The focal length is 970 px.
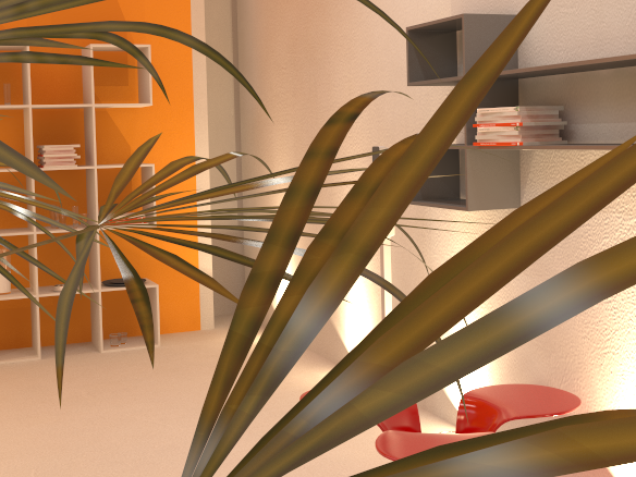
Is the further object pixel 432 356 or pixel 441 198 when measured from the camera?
pixel 441 198

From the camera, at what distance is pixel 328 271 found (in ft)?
2.36

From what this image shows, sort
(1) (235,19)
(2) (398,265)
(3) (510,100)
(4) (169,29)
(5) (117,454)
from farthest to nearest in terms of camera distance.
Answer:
(1) (235,19) > (2) (398,265) > (5) (117,454) > (3) (510,100) > (4) (169,29)

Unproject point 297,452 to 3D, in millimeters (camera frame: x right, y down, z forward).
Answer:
(-13, 140, 648)

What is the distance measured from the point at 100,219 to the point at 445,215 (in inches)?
127

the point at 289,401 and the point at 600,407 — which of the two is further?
the point at 289,401

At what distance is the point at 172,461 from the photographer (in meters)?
4.20

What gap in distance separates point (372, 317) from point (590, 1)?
2380 millimetres

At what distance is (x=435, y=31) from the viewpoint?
14.1 feet

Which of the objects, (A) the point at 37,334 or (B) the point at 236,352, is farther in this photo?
(A) the point at 37,334

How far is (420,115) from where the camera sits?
15.4 feet

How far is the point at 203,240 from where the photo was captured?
22.7ft

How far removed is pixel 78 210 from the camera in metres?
6.56

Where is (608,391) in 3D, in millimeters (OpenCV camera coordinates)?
(1051, 551, 3568)

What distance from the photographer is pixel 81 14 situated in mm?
6440

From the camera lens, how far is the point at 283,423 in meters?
0.71

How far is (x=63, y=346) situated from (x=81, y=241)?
0.65 feet

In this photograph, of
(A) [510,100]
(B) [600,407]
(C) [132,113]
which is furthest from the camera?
(C) [132,113]

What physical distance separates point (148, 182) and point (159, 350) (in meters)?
4.91

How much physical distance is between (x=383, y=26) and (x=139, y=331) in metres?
2.99

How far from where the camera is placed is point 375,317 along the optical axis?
533 centimetres

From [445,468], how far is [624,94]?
296 centimetres

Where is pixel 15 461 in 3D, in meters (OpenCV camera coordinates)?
(-1.31, 0.96, 4.25)
